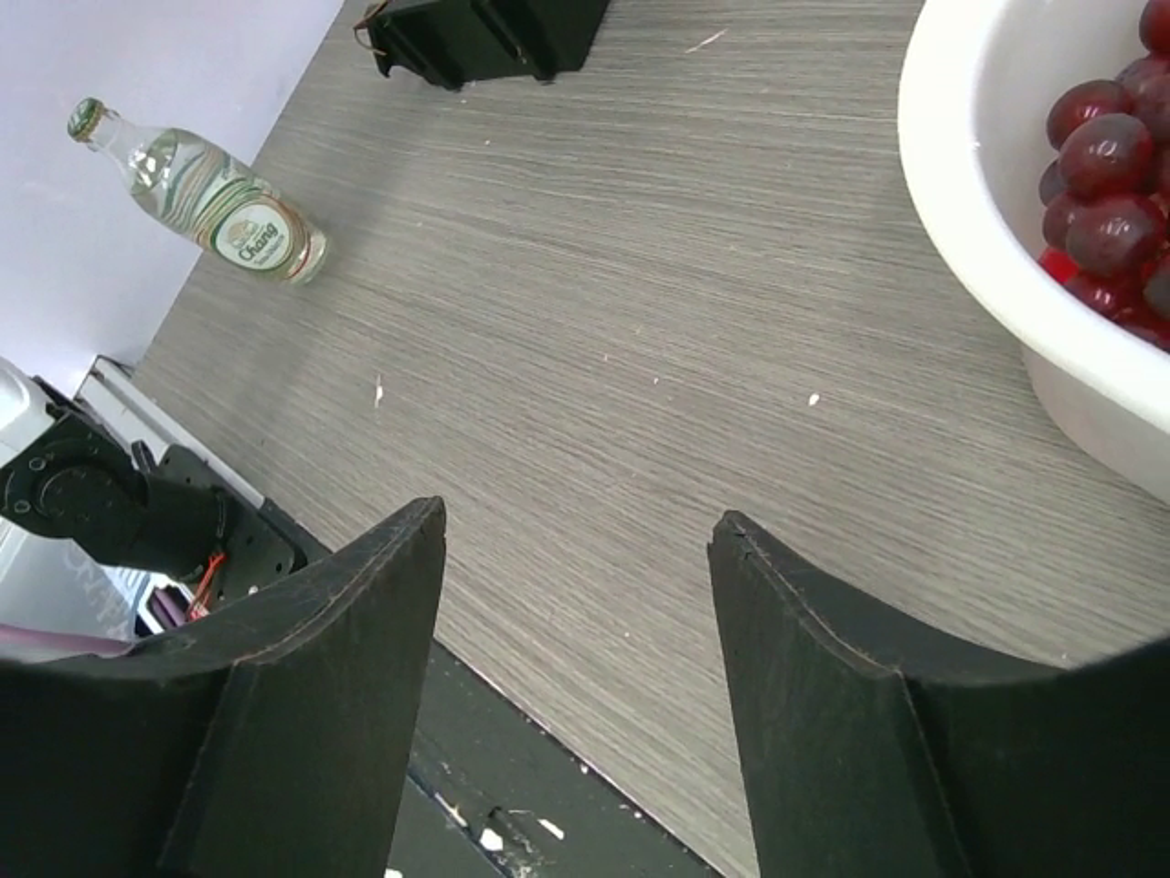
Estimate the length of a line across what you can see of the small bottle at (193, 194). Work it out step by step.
Physical size ≈ 6.2 cm
Edges: (172, 230), (220, 150)
Apparent size = √((220 − 172)² + (230 − 150)²) = 93 px
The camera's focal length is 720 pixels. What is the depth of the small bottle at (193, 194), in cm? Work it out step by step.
Distance from the camera = focal length × physical size ÷ apparent size = 720 × 6.2 ÷ 93 = 48.0 cm
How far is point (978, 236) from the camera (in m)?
0.157
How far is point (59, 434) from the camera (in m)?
0.383
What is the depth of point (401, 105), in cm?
55.8
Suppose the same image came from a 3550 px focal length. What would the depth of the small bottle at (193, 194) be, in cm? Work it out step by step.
Distance from the camera = focal length × physical size ÷ apparent size = 3550 × 6.2 ÷ 93 = 236.7 cm
